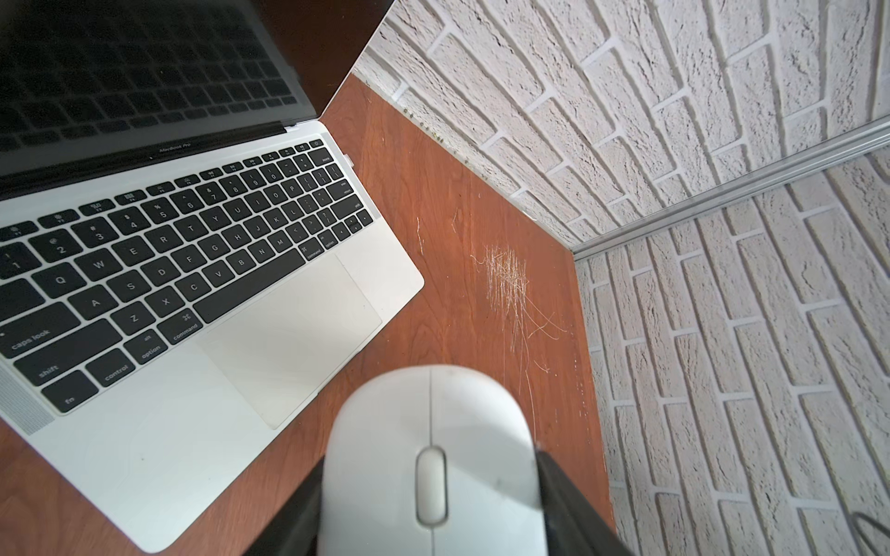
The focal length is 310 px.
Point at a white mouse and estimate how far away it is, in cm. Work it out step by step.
Position in the image: (431, 468)
Edge pixels: (324, 460), (535, 460)
Apparent span = 535 - 324 = 211 px
Real span: about 5.5 cm
Distance = focal length * real span / apparent span = 310 * 5.5 / 211 = 8.1 cm
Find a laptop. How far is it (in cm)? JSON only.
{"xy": [205, 263], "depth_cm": 23.8}
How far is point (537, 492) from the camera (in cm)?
8.0
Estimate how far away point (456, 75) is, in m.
0.451
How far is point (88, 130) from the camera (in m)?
0.182
